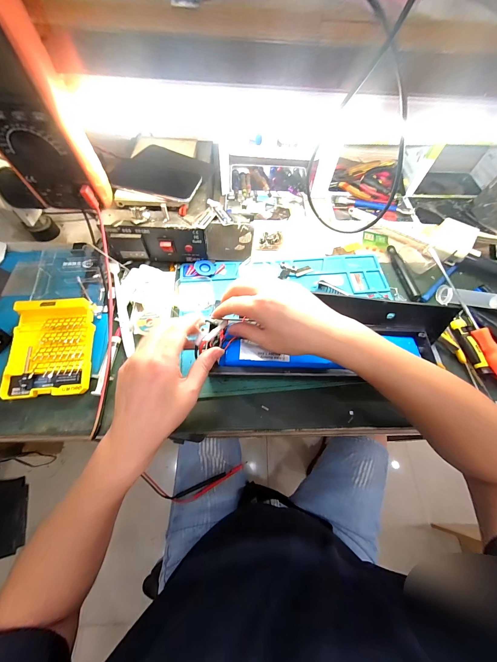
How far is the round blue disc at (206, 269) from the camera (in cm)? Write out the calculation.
Edge pixels: (194, 268), (216, 268)
Physical size parallel to the image plane ≈ 4.0 cm
Size in the image = 216 - 194 = 22 px
Focal length ≈ 240 px
Distance from the camera = focal length * physical size / size in the image = 240 * 4.0 / 22 = 43.6 cm
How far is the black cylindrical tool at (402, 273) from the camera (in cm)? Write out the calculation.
Edge pixels: (388, 245), (417, 302)
Physical size parallel to the image plane ≈ 12.0 cm
Size in the image = sqrt((417 - 388)^2 + (302 - 245)^2) = 64 px
Distance from the camera = focal length * physical size / size in the image = 240 * 12.0 / 64 = 45.0 cm
